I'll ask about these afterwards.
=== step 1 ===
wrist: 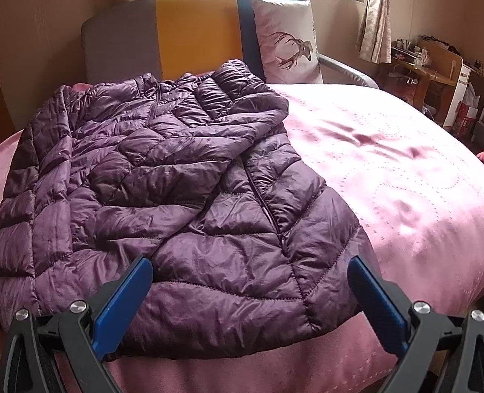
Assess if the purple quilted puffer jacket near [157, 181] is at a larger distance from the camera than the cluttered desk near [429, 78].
no
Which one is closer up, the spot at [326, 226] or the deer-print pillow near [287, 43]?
spot at [326, 226]
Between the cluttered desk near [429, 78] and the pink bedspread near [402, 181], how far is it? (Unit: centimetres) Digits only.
161.3
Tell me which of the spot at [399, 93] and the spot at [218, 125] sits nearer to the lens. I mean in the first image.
spot at [218, 125]
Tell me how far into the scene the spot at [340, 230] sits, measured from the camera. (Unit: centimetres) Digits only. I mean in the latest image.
19.9
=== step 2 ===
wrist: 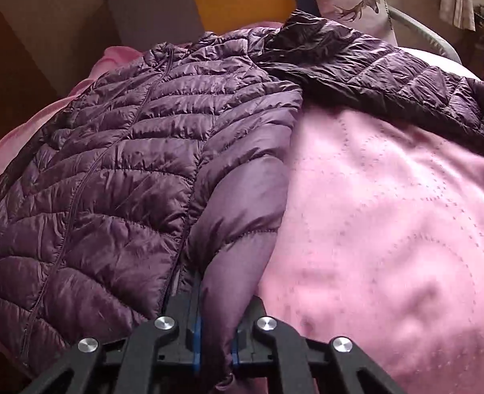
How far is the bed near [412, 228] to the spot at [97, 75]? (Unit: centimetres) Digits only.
99.7
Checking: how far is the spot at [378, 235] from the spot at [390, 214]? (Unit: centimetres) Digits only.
2.5
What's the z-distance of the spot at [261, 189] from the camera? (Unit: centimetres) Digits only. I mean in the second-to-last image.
26.9
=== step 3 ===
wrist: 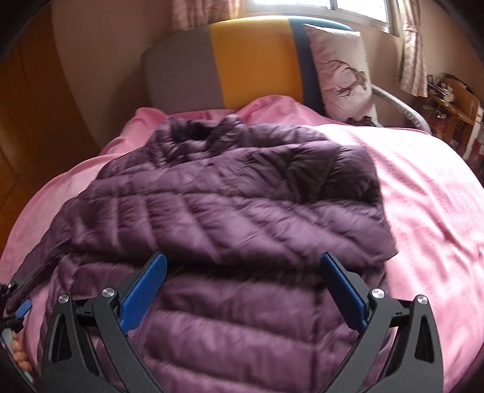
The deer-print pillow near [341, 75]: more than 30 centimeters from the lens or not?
yes
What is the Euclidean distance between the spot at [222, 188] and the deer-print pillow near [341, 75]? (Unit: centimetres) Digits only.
81.2
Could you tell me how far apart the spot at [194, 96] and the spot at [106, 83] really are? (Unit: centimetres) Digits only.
82.4
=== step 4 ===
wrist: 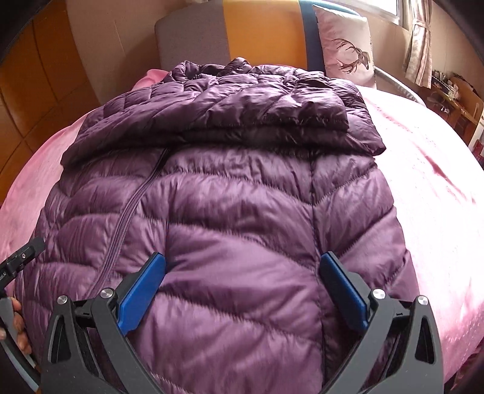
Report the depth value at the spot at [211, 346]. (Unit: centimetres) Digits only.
7.6
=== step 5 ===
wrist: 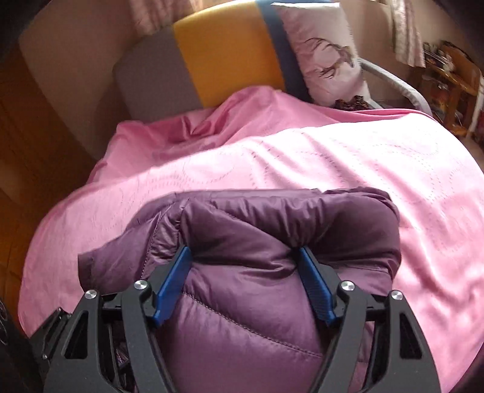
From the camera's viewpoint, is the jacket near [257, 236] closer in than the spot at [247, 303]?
no
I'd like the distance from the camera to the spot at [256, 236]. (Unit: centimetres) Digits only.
10.2
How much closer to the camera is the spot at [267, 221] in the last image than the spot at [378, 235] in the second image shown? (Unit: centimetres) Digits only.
7.5
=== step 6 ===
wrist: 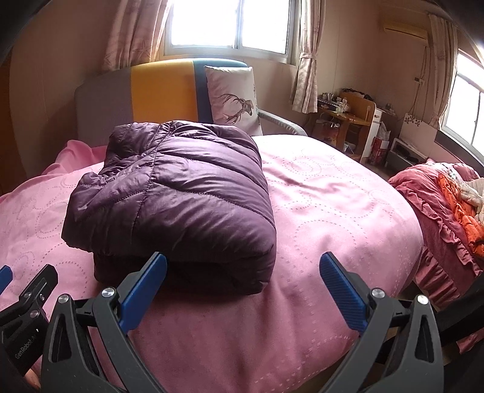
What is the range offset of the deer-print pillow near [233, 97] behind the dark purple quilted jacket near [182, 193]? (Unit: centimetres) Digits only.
81.2
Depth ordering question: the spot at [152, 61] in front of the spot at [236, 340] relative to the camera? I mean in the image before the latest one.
no
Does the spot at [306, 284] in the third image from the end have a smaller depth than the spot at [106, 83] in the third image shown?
yes
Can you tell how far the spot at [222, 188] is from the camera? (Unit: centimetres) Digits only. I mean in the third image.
22.4
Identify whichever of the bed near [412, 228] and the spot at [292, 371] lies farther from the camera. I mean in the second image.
bed near [412, 228]
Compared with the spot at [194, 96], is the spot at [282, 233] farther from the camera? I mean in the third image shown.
no
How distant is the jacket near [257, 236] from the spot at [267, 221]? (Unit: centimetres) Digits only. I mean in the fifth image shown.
1.0
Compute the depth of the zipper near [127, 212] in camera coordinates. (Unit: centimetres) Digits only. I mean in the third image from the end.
13.2
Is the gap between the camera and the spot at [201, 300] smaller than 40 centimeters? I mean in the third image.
yes
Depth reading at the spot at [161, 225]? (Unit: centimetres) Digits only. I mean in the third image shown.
18.5
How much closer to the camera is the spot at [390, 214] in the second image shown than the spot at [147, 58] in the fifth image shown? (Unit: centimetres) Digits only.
40.7
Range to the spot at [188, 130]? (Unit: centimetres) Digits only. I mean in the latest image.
26.5
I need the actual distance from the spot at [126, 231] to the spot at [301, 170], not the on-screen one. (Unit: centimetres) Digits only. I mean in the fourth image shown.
14.7
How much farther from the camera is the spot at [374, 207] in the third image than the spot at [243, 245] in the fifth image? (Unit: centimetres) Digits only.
7.2
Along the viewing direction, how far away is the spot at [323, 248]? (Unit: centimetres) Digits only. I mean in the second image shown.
18.4
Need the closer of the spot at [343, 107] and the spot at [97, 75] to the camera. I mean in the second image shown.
spot at [343, 107]
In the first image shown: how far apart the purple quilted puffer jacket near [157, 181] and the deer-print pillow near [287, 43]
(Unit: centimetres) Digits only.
99.4
